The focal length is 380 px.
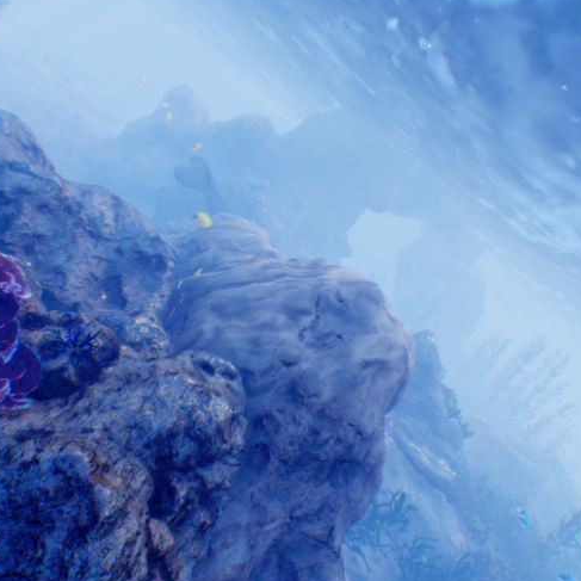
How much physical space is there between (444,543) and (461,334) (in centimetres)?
3013

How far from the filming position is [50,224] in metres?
7.14

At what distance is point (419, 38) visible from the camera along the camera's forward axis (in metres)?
12.4

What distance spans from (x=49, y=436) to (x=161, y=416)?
39.9 inches

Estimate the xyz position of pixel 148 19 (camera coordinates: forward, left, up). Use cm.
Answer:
(6957, 2614, 5026)

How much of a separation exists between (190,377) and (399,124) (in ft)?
72.4

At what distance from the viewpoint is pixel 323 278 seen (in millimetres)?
8112

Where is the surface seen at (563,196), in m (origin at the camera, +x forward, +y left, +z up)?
(15.50, -11.63, 4.02)

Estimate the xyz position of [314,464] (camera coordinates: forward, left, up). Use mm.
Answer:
(5890, -377, -2614)

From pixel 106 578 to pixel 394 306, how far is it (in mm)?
40326

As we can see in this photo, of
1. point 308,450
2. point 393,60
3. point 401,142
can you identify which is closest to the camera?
point 308,450

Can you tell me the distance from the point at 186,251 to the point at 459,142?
14565 millimetres

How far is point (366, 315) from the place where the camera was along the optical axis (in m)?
7.40

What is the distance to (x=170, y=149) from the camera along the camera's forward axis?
86.7 ft

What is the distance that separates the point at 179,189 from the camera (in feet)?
71.7

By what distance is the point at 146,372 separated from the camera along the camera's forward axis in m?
4.85

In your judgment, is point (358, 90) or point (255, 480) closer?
point (255, 480)

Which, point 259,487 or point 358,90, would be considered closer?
point 259,487

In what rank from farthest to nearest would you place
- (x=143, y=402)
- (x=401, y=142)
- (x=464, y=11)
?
(x=401, y=142), (x=464, y=11), (x=143, y=402)

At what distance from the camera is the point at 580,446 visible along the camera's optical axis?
46.6 m

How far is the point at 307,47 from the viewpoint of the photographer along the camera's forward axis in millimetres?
21311

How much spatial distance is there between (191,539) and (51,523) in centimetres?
140

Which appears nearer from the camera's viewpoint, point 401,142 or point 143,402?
point 143,402
